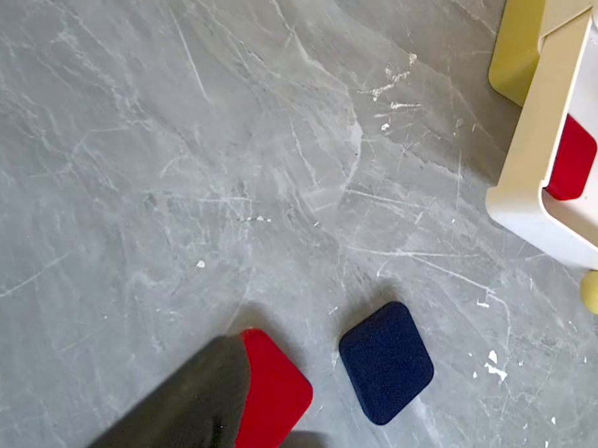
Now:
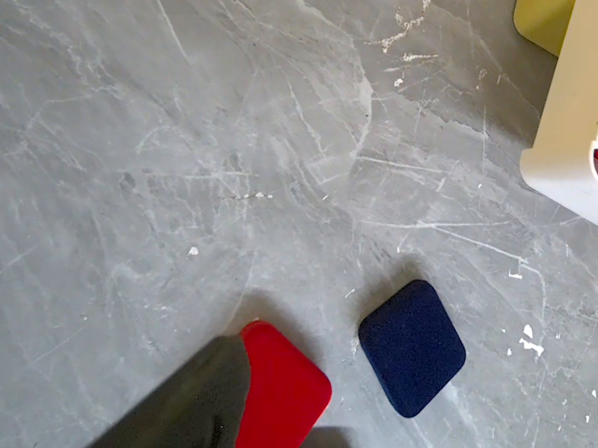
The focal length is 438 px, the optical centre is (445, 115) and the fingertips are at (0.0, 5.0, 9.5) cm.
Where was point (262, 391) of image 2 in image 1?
[253, 390]
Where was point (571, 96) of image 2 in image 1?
[528, 142]
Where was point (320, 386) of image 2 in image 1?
[303, 389]
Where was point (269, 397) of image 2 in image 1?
[259, 396]
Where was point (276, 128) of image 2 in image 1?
[277, 162]
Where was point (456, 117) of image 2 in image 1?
[434, 158]
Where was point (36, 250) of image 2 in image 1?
[70, 255]
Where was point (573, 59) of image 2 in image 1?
[532, 112]
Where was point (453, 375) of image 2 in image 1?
[421, 391]
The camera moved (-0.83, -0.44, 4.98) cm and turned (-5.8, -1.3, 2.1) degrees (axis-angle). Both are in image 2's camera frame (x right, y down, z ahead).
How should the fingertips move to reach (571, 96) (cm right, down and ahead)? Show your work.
Match in image 1: (528, 142)
Lens distortion: small
Corrected for the turn = (528, 142) rotated by (5.8, 1.3, -2.1) degrees = (538, 94)
Parallax in x = 538 - 571 = -33 px
Pixels from centre = 538 - 445 = 93 px
Depth = (focal length * move right - pixels from centre * move ahead) / parallax = (438 * (-0.83) - 93 * 4.98) / (-33) = (-363.54 - 463.14) / (-33) = -826.68 / (-33) = 25.1 cm
Right of the camera = (x - centre x) * depth / focal length = (571 - 445) * 25.1 / 438 = 7.2 cm
Down from the camera = (y - centre y) * depth / focal length = (96 - 115) * 25.1 / 438 = -1.1 cm
Offset = (right, down, depth) - fingertips = (7.2, -1.1, 25.1) - (0.0, 5.0, 9.5) = (7.2, -6.1, 15.6) cm
If I closed now, would that point be between the fingertips? no
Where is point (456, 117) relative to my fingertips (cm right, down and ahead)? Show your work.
Match in image 1: (434, 158)
Lens distortion: small
Corrected for the turn = (434, 158) rotated by (5.8, 1.3, -2.1) degrees = (445, 114)
Parallax in x = 445 - 456 = -11 px
Pixels from centre = 445 - 445 = 0 px
Depth = (focal length * move right - pixels from centre * move ahead) / parallax = (438 * (-0.83) - 0 * 4.98) / (-11) = (-363.54 - 0) / (-11) = -363.54 / (-11) = 33.0 cm
Right of the camera = (x - centre x) * depth / focal length = (456 - 445) * 33.0 / 438 = 0.8 cm
Down from the camera = (y - centre y) * depth / focal length = (117 - 115) * 33.0 / 438 = 0.2 cm
Offset = (right, down, depth) - fingertips = (0.8, 0.2, 33.0) - (0.0, 5.0, 9.5) = (0.8, -4.8, 23.5) cm
If I closed now, would that point be between the fingertips? no
